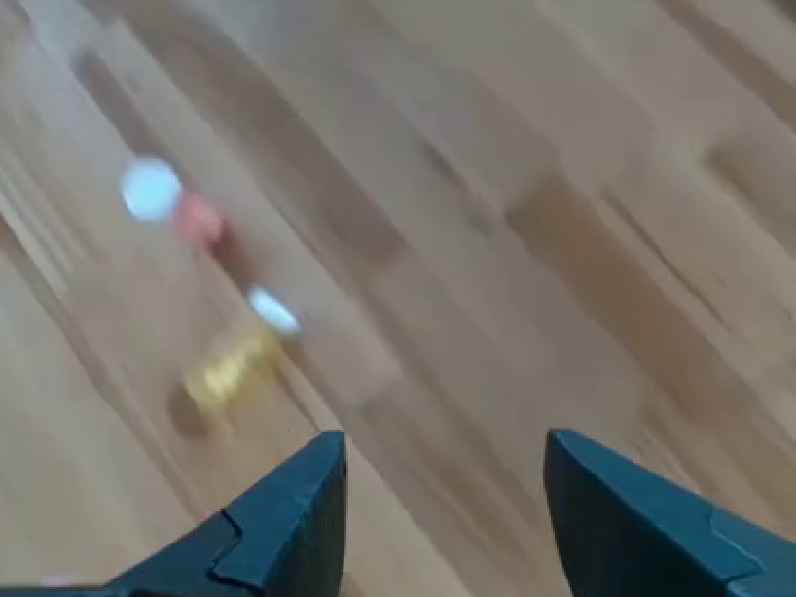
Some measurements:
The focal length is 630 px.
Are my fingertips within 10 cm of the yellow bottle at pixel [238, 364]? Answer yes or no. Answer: no
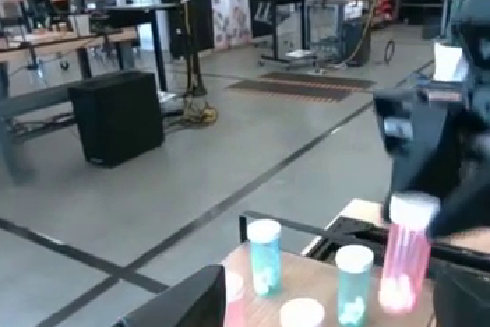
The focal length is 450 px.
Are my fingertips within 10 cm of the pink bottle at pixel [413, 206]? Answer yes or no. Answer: no
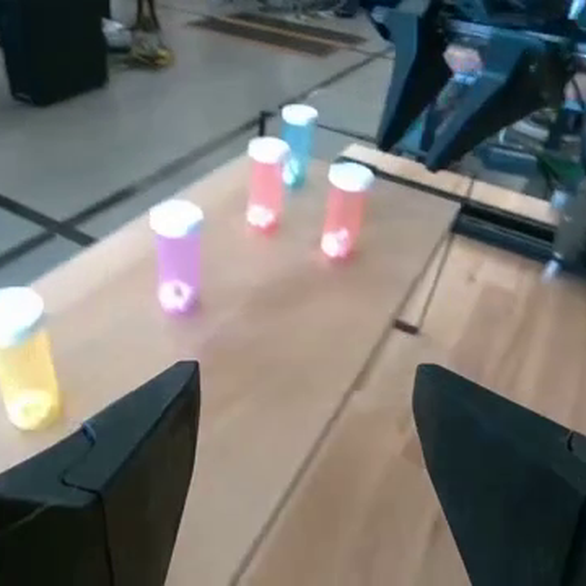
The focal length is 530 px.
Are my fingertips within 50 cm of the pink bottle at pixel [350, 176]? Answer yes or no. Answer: yes
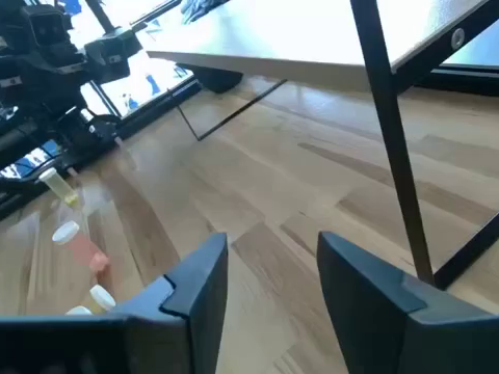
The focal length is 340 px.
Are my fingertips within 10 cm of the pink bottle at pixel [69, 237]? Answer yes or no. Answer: no
